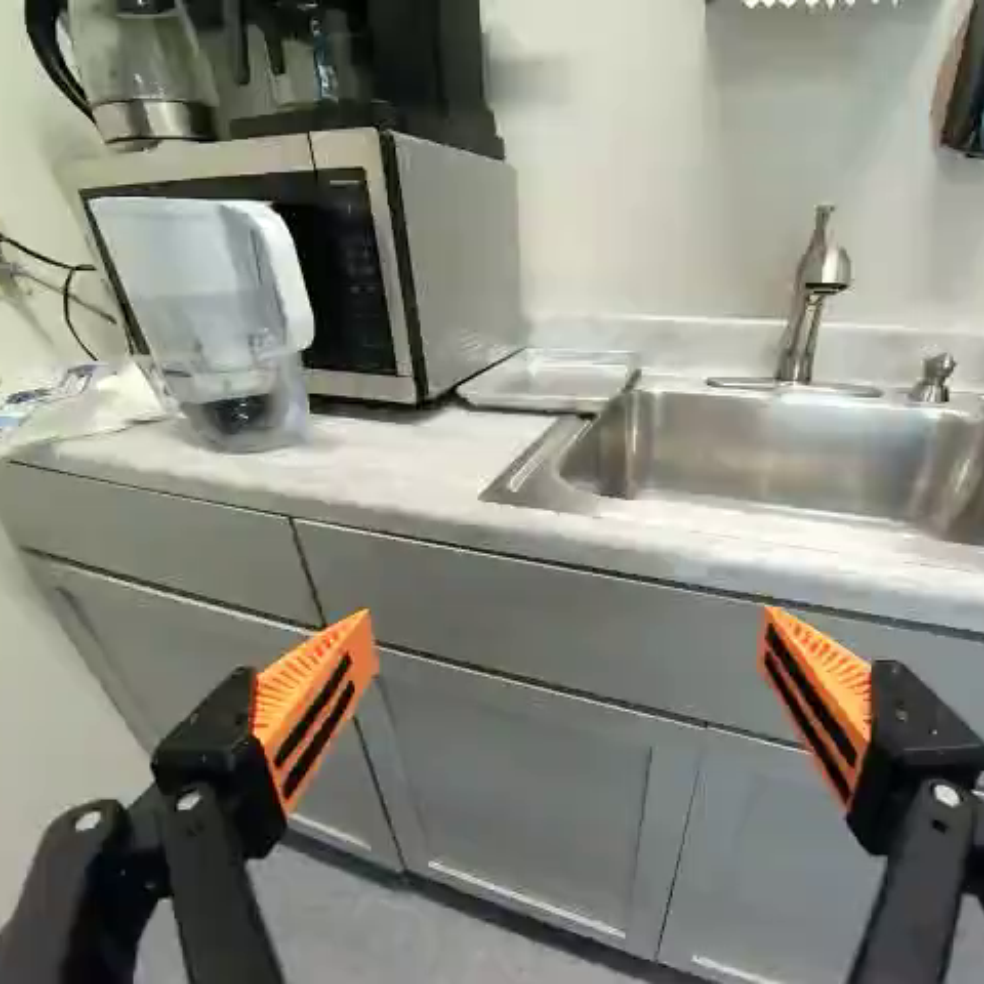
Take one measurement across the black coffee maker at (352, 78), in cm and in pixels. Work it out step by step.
Actual span ≈ 35.6 cm
Edge pixels: (214, 78), (482, 78)
Span in pixels = 482 - 214 = 268 px
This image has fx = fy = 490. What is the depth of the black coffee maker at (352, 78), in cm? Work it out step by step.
Depth = focal length · actual span / span in pixels = 490 · 35.6 / 268 = 65.1 cm
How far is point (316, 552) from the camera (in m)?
0.515
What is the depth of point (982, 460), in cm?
64.7
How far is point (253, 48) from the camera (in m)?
0.582
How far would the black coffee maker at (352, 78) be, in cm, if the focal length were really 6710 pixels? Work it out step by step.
Depth = focal length · actual span / span in pixels = 6710 · 35.6 / 268 = 891.3 cm
